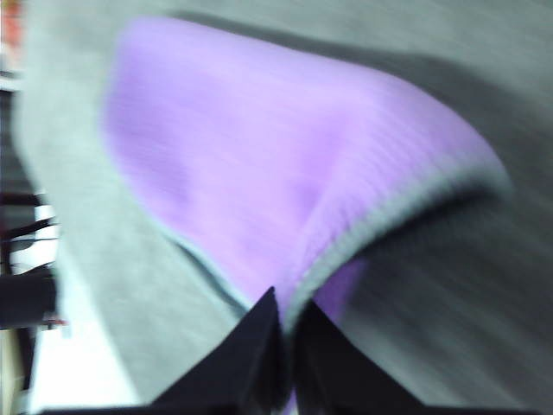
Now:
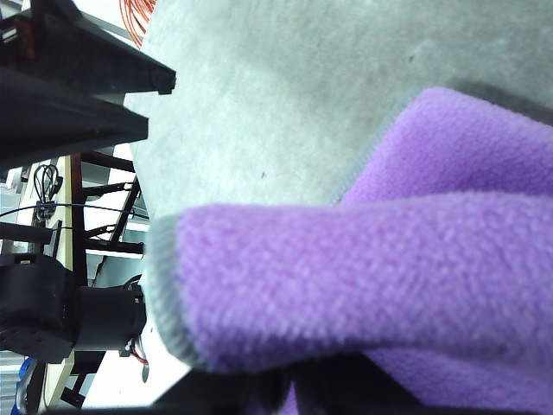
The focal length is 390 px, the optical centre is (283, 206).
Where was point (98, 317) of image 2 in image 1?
[13, 295]
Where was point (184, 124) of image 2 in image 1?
[58, 119]
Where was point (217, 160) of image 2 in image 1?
[81, 135]
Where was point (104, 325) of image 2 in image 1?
[20, 301]
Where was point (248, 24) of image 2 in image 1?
[83, 22]
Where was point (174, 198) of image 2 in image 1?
[60, 182]
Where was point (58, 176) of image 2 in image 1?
out of view
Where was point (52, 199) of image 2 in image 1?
out of view
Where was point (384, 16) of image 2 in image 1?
out of view
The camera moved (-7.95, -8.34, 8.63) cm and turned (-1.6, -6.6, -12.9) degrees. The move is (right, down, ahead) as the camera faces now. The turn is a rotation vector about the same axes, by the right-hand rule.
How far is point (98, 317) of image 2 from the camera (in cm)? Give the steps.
In image 1: (13, 295)
Lens distortion: small
Without the rotation = (13, 295) rotated by (1.6, 6.6, 12.9) degrees = (65, 225)
Shift in y = 225 − 317 = -92 px
Pixels from centre = 225 − 206 = 19 px
Depth = (focal length × move down − pixels from centre × move ahead) ÷ shift = (390 × (-8.34) − 19 × 8.63) ÷ (-92) = (-3252.6 − 163.97) ÷ (-92) = -3416.57 ÷ (-92) = 37.1 cm
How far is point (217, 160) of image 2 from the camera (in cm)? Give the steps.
In image 1: (81, 135)
Lens distortion: small
Without the rotation = (81, 135) rotated by (1.6, 6.6, 12.9) degrees = (154, 91)
Shift in y = 91 − 160 = -69 px
Pixels from centre = 91 − 206 = -115 px
Depth = (focal length × move down − pixels from centre × move ahead) ÷ shift = (390 × (-8.34) − (-115) × 8.63) ÷ (-69) = (-3252.6 − (-992.45)) ÷ (-69) = -2260.15 ÷ (-69) = 32.8 cm
